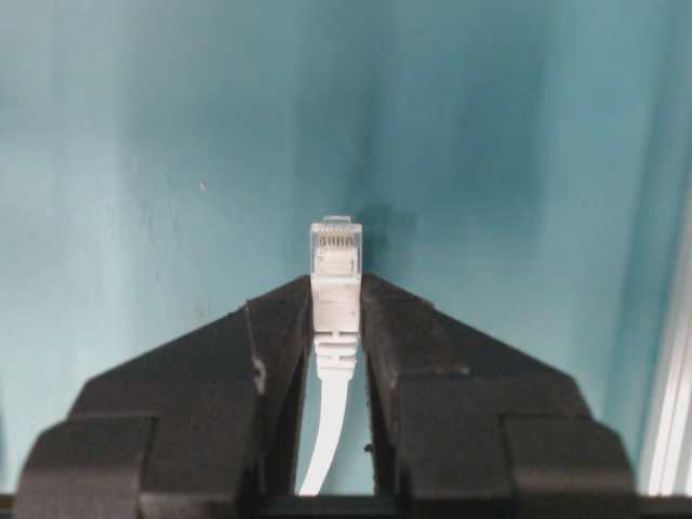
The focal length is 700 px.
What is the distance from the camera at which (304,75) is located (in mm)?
171

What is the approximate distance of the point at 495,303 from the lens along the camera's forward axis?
0.598 ft

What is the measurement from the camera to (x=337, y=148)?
0.575 feet

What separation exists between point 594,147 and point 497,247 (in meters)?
0.033

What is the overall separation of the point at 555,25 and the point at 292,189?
7.4 cm

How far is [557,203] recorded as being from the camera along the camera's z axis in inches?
6.91

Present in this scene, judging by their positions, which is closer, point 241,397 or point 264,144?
point 241,397

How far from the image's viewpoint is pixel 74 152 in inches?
6.98

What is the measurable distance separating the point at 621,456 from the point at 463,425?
17 mm

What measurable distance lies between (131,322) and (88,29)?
2.94 inches

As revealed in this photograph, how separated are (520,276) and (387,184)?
42 mm

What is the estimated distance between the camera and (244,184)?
17.8 centimetres

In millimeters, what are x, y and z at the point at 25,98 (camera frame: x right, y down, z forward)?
(-79, -43, 175)

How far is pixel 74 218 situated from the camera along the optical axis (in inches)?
7.12

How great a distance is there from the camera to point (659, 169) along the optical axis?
0.170m

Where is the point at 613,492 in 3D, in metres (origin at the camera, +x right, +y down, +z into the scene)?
(0.027, 0.022, 0.069)

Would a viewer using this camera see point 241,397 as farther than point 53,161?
No

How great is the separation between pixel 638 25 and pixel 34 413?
185mm

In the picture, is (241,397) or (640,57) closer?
(241,397)

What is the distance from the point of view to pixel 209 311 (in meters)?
0.186

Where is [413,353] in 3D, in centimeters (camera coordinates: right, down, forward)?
(1.0, 1.2, 9.8)
